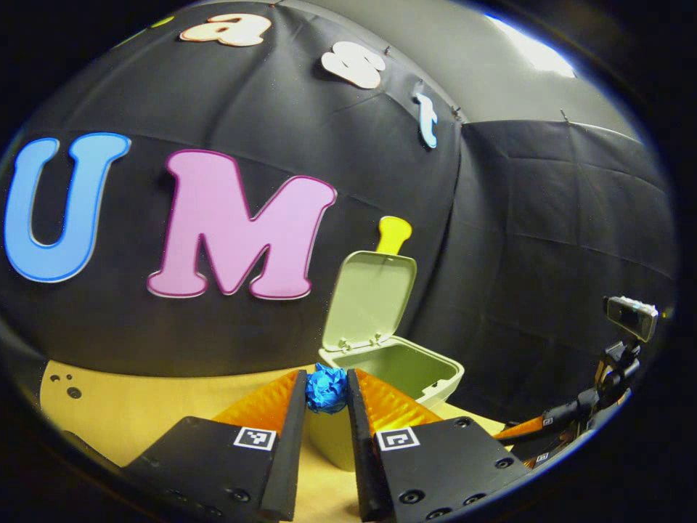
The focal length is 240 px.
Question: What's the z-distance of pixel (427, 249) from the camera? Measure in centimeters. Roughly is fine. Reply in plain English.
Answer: The estimated depth of pixel (427, 249) from the camera is 91 cm.

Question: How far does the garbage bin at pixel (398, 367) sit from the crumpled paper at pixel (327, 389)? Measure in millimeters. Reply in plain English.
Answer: The distance of the crumpled paper at pixel (327, 389) from the garbage bin at pixel (398, 367) is about 374 mm.

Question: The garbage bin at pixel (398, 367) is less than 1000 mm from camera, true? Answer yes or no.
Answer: yes

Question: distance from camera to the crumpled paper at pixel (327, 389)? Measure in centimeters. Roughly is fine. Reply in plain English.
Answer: Relative to the camera, the crumpled paper at pixel (327, 389) sits at a depth of 12 cm.

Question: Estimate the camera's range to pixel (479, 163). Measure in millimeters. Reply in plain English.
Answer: The distance from the camera to pixel (479, 163) is 891 mm.

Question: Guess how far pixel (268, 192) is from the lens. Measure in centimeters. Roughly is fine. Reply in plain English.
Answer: In this image, the depth of pixel (268, 192) is roughly 41 cm.

